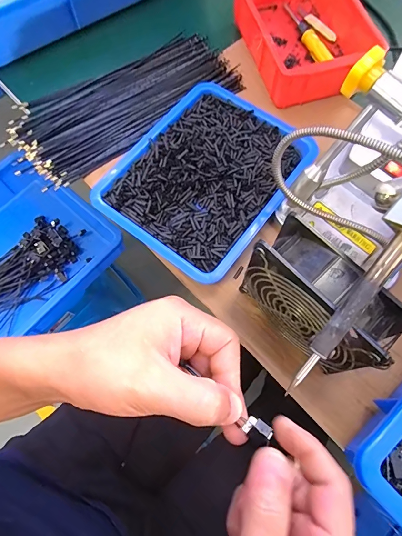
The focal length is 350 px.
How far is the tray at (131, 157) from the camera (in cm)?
40.2
